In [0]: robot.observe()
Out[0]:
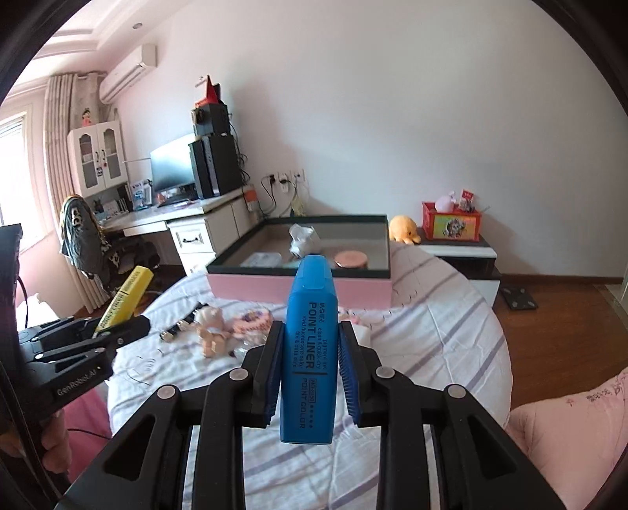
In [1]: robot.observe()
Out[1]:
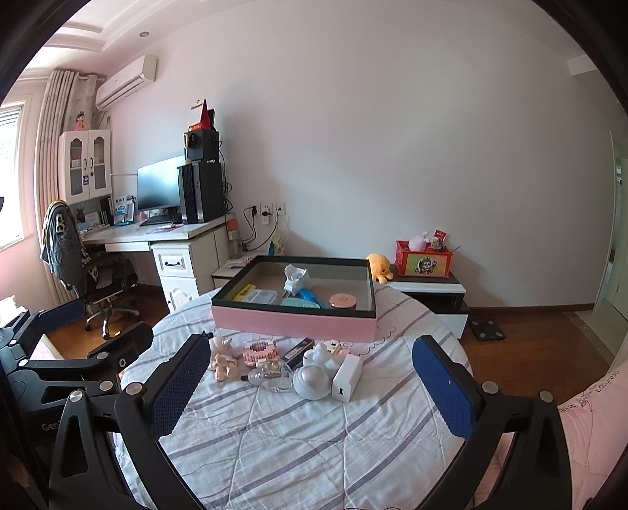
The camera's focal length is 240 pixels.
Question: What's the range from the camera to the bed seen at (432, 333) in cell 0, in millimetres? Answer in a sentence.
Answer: The distance from the camera to the bed seen at (432, 333) in cell 0 comes out to 247mm.

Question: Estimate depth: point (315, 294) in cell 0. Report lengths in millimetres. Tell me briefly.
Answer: From the lens, point (315, 294) in cell 0 is about 115mm away.

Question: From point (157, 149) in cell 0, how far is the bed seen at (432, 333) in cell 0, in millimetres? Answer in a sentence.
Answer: Going straight from point (157, 149) in cell 0 to the bed seen at (432, 333) in cell 0 covers 1982mm.

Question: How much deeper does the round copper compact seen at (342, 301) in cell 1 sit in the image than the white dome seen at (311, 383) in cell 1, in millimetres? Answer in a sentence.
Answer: Taking the white dome seen at (311, 383) in cell 1 as the reference, the round copper compact seen at (342, 301) in cell 1 is farther away by 131mm.

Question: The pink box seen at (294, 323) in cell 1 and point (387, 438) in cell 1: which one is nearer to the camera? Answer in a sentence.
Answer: From the camera's viewpoint, the closer of the pink box seen at (294, 323) in cell 1 and point (387, 438) in cell 1 is point (387, 438) in cell 1.

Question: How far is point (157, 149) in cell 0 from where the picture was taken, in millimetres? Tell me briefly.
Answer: Point (157, 149) in cell 0 sits 1399mm from the camera.

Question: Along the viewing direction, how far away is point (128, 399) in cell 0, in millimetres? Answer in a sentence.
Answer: In camera coordinates, point (128, 399) in cell 0 has a depth of 191mm.

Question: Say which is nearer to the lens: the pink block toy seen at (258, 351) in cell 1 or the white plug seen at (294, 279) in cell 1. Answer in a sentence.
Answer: Depth-wise, of the pink block toy seen at (258, 351) in cell 1 and the white plug seen at (294, 279) in cell 1, the nearer is the pink block toy.

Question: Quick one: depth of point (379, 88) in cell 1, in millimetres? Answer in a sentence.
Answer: Along the camera's viewing axis, point (379, 88) in cell 1 is 1155mm out.

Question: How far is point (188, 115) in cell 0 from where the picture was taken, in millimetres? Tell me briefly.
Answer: The camera depth at point (188, 115) in cell 0 is 1387mm.

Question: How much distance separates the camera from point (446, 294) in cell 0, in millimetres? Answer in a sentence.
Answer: The estimated depth of point (446, 294) in cell 0 from the camera is 302mm.

